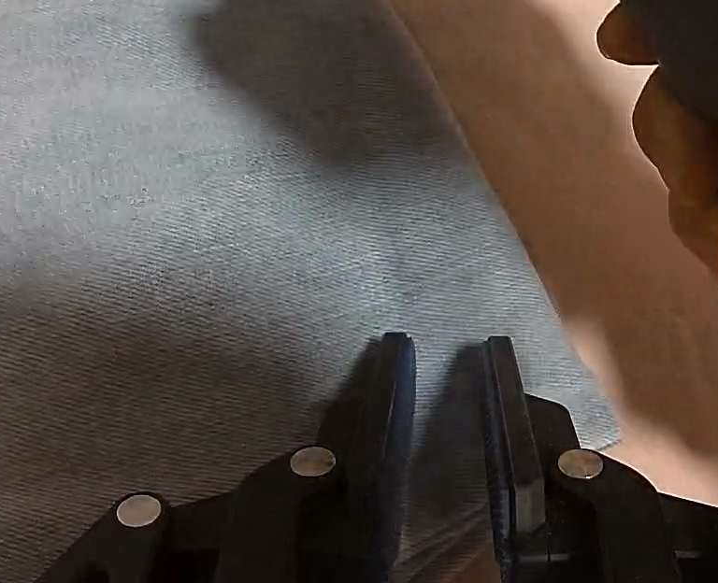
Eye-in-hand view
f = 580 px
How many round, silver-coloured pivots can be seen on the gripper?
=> Three pivots.
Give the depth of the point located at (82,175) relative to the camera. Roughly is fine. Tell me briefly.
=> It's about 10cm away.
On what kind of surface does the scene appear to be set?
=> A plain tan or light brown surface.
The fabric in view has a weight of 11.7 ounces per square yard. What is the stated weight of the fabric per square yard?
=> The fabric has a stated weight of 11.7 ounces per square yard.
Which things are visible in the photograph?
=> The photograph shows a light blue-grey denim-like fabric, the black jaws of a gripper, a tan surface, and part of a dark shape at the upper right.
